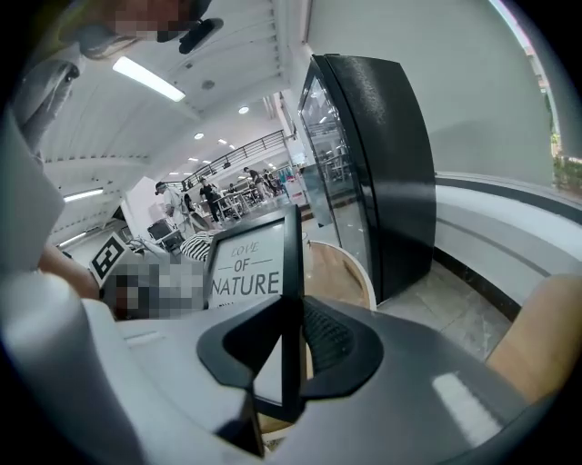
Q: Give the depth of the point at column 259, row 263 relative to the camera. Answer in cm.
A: approx. 12.9cm
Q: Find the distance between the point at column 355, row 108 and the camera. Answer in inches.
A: approx. 12.2in
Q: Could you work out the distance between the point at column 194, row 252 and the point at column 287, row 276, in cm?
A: approx. 207.1cm
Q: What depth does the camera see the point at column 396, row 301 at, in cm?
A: approx. 54.2cm
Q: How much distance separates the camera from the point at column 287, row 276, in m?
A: approx. 0.114m
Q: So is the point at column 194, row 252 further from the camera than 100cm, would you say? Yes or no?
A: yes
